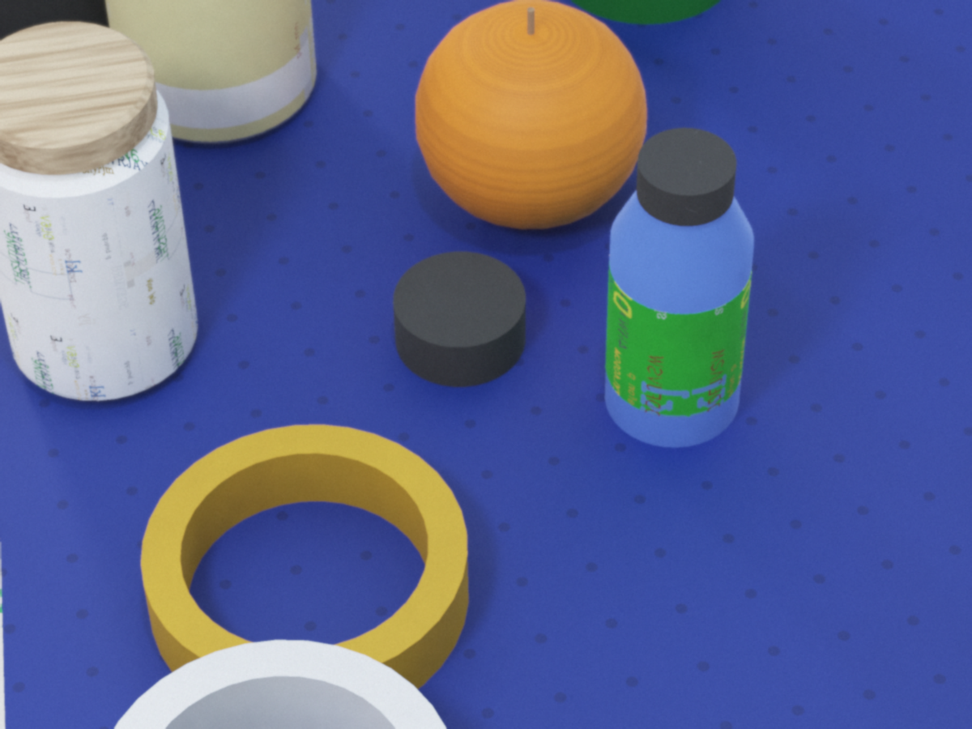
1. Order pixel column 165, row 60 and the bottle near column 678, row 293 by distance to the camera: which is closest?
the bottle near column 678, row 293
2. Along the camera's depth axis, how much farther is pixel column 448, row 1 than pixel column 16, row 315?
~16.3 cm
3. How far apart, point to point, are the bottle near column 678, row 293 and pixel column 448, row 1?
~25.2 cm
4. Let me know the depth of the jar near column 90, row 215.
~77.2 cm
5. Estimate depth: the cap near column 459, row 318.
~83.7 cm
